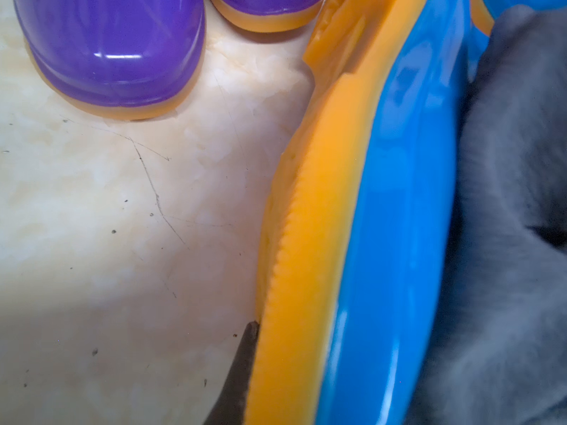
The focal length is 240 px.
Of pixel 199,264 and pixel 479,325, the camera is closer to pixel 479,325.
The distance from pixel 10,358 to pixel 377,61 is 16 cm.
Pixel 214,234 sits 12 cm from the camera.
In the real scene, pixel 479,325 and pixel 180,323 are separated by 11 cm, point to point.
